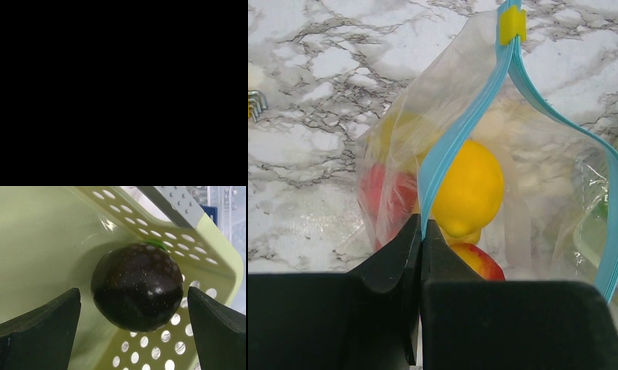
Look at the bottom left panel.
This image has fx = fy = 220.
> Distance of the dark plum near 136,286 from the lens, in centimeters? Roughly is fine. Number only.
13
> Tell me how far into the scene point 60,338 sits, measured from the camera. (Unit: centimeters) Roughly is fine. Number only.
12
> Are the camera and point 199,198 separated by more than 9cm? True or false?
True
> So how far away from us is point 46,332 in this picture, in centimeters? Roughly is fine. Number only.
10
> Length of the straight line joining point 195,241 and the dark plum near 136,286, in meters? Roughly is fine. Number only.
0.04
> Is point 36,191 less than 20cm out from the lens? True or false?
True
